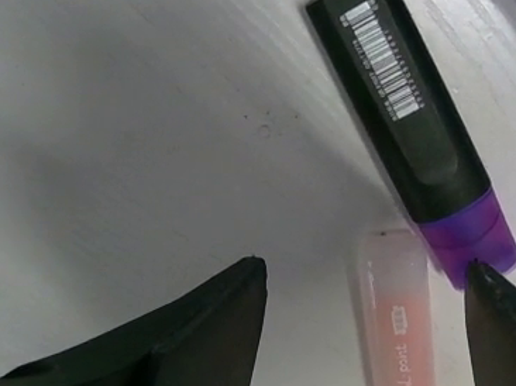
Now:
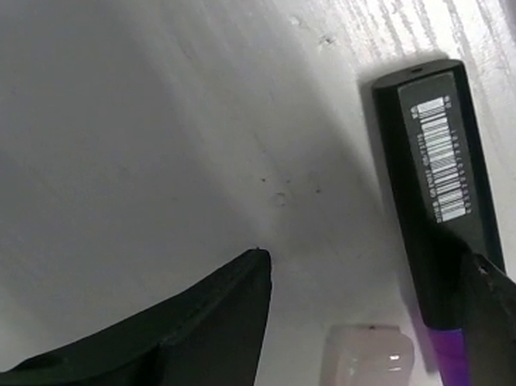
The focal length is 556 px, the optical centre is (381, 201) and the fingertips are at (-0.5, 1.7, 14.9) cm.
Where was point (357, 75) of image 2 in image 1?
[295, 0]
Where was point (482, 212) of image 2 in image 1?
[439, 103]
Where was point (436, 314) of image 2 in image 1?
[421, 210]
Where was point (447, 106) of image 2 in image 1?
[374, 8]
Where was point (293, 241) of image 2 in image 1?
[287, 166]
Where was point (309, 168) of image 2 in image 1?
[282, 97]
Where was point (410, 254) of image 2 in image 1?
[383, 155]
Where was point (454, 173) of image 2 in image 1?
[398, 71]
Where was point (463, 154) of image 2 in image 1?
[402, 51]
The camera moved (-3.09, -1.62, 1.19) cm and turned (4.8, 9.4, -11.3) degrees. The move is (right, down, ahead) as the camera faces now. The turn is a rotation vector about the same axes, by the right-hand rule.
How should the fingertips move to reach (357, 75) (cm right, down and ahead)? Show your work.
Match in image 1: (295, 0)
Lens distortion: small
With the camera's turn undone = (295, 0) rotated by (-4.8, -9.4, 11.3) degrees = (240, 23)
Shift in x = 240 − 357 = -117 px
Pixels from centre = 240 − 381 = -141 px
Depth = (focal length × move right − pixels from centre × move ahead) ÷ shift = (556 × (-3.09) − (-141) × 1.19) ÷ (-117) = (-1718.04 − (-167.79)) ÷ (-117) = -1550.25 ÷ (-117) = 13.2 cm
Right of the camera = (x − centre x) × depth ÷ focal length = (357 − 381) × 13.2 ÷ 556 = -0.6 cm
Down from the camera = (y − centre y) × depth ÷ focal length = (75 − 201) × 13.2 ÷ 556 = -3.0 cm
Offset = (right, down, depth) − fingertips = (-0.6, -3.0, 13.2) − (-0.5, 1.7, 14.9) = (-0.1, -4.7, -1.7) cm
Between the fingers? no
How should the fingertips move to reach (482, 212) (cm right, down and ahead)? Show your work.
Match in image 1: (439, 103)
Lens distortion: small
With the camera's turn undone = (439, 103) rotated by (-4.8, -9.4, 11.3) degrees = (361, 155)
Shift in x = 361 − 482 = -121 px
Pixels from centre = 361 − 381 = -20 px
Depth = (focal length × move right − pixels from centre × move ahead) ÷ shift = (556 × (-3.09) − (-20) × 1.19) ÷ (-121) = (-1718.04 − (-23.8)) ÷ (-121) = -1694.24 ÷ (-121) = 14.0 cm
Right of the camera = (x − centre x) × depth ÷ focal length = (482 − 381) × 14.0 ÷ 556 = 2.5 cm
Down from the camera = (y − centre y) × depth ÷ focal length = (212 − 201) × 14.0 ÷ 556 = 0.3 cm
Offset = (right, down, depth) − fingertips = (2.5, 0.3, 14.0) − (-0.5, 1.7, 14.9) = (3.0, -1.4, -0.9) cm
Between the fingers? maybe
